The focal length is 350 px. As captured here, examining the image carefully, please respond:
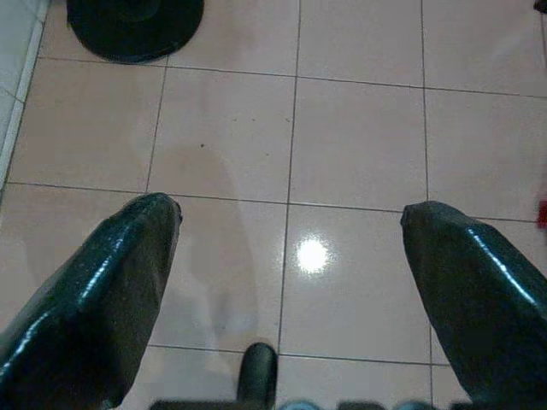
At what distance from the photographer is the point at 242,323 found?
2.192 ft

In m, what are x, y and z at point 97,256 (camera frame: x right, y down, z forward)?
(-0.033, 0.011, 0.064)

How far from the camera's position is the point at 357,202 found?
2.399 feet

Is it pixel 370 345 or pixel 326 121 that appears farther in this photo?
pixel 326 121

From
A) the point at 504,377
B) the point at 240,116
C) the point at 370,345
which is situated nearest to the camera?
the point at 504,377

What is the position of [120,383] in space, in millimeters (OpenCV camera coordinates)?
(-31, 36, 69)

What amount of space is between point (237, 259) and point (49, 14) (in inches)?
28.24

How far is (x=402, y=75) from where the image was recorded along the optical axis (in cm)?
81.0

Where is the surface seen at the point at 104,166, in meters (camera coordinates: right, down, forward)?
(-0.358, -0.069, 0.735)

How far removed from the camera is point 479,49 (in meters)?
0.838

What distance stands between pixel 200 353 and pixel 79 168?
0.455 m

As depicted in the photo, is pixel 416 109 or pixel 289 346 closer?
pixel 289 346

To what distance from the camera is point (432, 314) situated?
86 millimetres

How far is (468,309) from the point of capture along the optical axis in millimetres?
71

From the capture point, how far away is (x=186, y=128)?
0.758 m

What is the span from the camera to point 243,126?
762mm

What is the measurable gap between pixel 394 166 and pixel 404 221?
69.4cm

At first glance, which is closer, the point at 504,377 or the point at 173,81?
the point at 504,377

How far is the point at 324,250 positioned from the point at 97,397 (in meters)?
0.658

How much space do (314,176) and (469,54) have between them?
1.625 ft

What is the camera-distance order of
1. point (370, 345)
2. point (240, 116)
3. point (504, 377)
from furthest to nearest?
point (240, 116) → point (370, 345) → point (504, 377)

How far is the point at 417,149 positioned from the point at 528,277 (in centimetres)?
77.0

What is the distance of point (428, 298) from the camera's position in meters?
0.088
